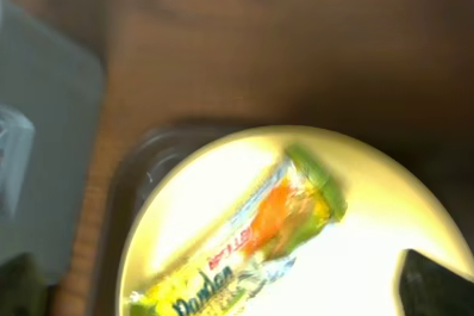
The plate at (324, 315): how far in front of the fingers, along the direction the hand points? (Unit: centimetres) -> I'd say 8.2 centimetres.
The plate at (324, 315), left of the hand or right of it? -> My answer: right.
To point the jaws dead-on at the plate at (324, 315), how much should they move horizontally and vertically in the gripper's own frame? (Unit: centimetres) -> The gripper should go 6.2 centimetres right and 10.2 centimetres down.
